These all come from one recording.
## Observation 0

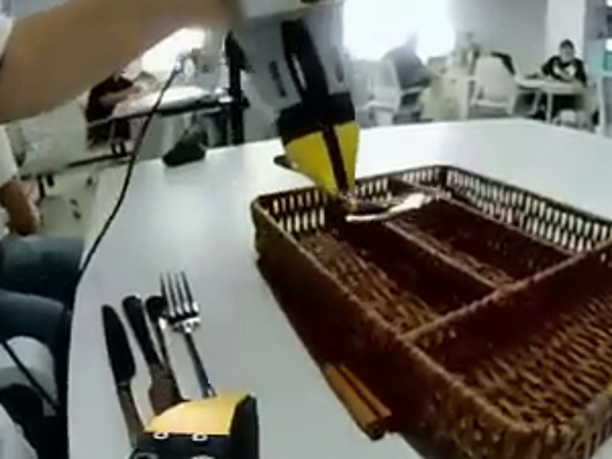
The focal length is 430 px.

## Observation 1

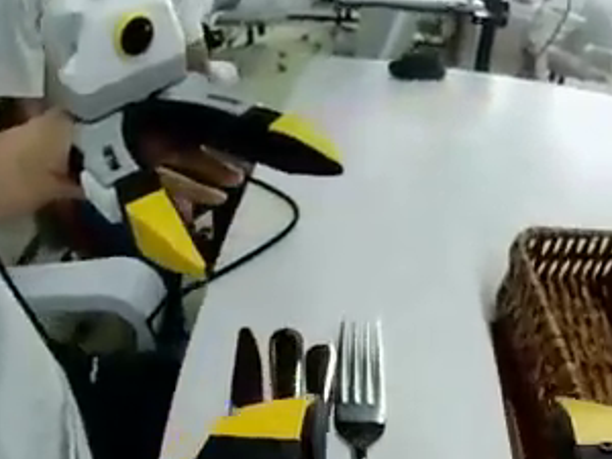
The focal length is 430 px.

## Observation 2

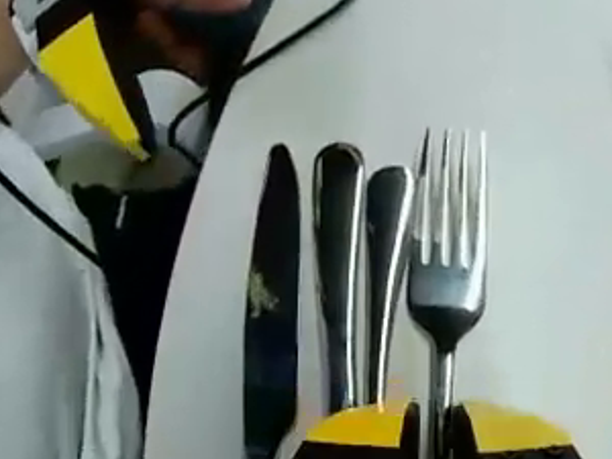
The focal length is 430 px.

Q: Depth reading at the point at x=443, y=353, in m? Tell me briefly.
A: The camera is 0.125 metres from the point at x=443, y=353.
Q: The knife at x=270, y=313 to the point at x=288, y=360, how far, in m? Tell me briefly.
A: Somewhere around 0.017 metres.
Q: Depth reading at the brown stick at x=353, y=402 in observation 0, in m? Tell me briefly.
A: I'd say 0.228 metres.
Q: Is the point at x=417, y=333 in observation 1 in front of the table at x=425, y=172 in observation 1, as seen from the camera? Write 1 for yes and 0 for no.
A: 1
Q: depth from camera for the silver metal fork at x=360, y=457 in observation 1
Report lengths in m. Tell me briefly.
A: The depth is 0.186 metres.
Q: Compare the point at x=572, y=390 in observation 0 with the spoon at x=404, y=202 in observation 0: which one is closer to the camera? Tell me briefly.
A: The nearer one is the point at x=572, y=390 in observation 0.
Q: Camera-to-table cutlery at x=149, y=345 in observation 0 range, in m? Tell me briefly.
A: The depth is 0.299 metres.
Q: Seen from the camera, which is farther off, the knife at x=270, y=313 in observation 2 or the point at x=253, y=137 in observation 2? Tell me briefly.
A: That's the point at x=253, y=137 in observation 2.
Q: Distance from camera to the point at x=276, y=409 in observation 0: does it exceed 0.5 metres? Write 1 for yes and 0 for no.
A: 0
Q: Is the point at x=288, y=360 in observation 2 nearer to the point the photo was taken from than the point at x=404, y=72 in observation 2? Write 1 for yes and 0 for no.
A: 1
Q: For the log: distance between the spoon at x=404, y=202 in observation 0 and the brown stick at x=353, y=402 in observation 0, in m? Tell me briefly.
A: I get 0.265 metres.
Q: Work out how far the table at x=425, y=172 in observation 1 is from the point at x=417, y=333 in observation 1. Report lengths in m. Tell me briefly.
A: I'd say 0.196 metres.
